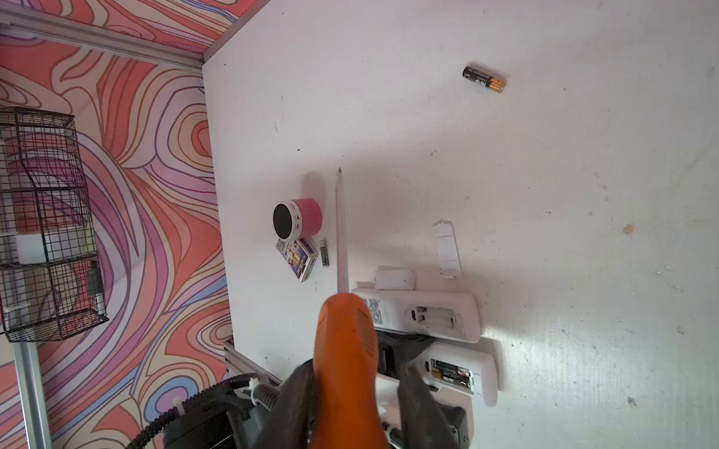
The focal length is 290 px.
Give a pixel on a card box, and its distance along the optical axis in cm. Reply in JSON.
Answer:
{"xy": [298, 259], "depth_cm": 51.6}

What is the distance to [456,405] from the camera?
0.241 meters

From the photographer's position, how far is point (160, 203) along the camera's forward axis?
0.727 meters

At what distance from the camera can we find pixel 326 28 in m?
0.430

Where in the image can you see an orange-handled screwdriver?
[347,330]

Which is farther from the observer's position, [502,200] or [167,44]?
[167,44]

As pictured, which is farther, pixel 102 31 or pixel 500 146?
pixel 102 31

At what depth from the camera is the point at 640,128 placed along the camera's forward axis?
0.224 m

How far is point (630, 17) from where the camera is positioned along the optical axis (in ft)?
0.721

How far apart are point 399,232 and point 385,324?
4.55 inches

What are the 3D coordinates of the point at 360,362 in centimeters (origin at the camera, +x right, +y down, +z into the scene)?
(0.0, 3.8, 8.9)

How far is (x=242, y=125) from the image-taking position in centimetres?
62.9

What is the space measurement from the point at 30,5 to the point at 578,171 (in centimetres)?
92.5

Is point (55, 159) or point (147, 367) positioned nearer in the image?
point (55, 159)

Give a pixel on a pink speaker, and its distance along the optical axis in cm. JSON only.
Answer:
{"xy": [300, 218], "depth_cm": 45.5}

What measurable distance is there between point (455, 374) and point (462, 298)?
0.084 metres

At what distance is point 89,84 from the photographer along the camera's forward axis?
62.5 cm

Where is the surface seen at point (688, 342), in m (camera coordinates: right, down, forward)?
(0.244, 0.082, 0.224)

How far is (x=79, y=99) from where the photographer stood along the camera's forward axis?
2.015 ft

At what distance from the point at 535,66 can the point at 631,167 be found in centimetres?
11.1
